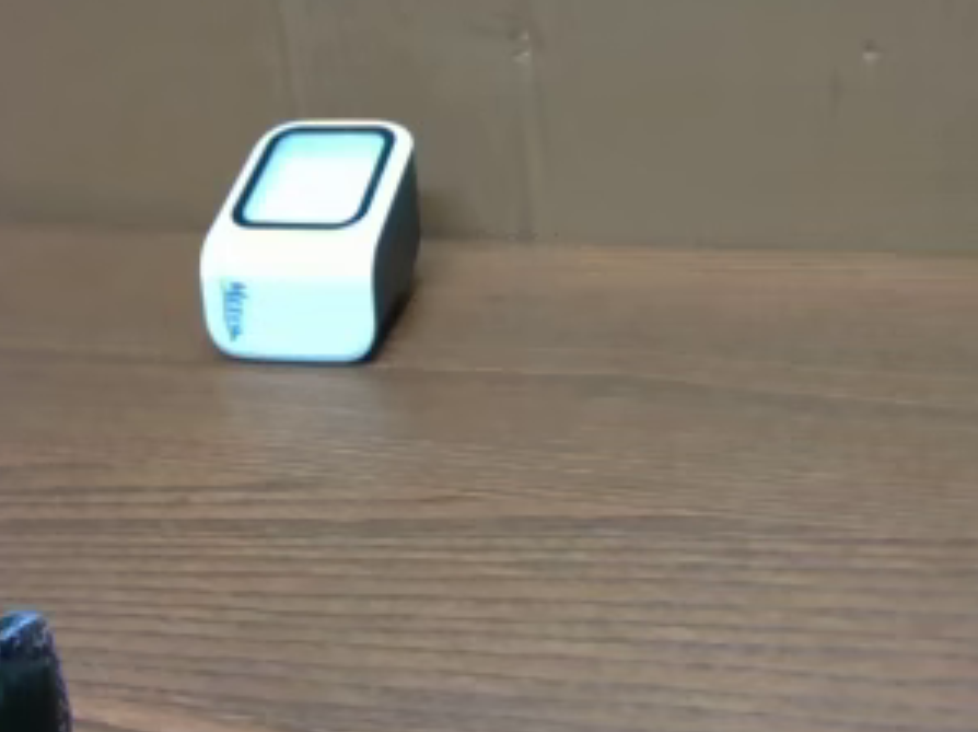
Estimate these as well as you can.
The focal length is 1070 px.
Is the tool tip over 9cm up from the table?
Yes.

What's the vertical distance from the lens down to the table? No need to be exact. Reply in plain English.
The lens's height over the table is 26cm.

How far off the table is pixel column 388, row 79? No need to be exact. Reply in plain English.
Measured up from the table, pixel column 388, row 79 is at 10cm.

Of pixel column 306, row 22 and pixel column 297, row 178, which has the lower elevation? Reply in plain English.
Of pixel column 306, row 22 and pixel column 297, row 178, pixel column 297, row 178 is lower.

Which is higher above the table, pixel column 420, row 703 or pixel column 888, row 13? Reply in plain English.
The one that's higher is pixel column 888, row 13.

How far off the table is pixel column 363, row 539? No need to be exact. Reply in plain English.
Pixel column 363, row 539 is 0cm above the table.

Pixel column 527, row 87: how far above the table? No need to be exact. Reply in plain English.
Pixel column 527, row 87 is 10cm above the table.

